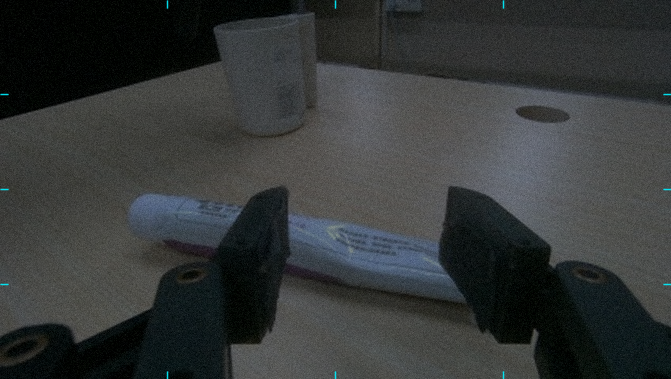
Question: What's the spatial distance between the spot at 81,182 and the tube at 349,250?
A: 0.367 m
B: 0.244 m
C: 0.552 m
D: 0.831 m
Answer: B

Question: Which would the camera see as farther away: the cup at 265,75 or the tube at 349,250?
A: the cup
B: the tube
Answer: A

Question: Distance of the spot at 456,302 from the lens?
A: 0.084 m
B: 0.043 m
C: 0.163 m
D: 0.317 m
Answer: C

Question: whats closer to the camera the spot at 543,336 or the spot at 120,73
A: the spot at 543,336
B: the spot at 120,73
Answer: A

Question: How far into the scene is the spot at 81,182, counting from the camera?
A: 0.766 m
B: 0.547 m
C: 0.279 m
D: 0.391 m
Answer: C

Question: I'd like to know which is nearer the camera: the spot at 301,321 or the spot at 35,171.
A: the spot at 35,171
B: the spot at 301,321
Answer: B

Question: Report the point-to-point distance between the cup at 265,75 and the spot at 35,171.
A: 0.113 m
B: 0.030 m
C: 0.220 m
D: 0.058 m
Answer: C

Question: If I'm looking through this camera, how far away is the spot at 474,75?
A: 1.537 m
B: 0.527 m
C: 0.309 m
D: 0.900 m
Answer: A

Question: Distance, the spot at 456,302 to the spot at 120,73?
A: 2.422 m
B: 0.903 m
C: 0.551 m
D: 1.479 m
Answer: B

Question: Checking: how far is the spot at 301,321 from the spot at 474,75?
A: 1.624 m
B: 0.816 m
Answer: A

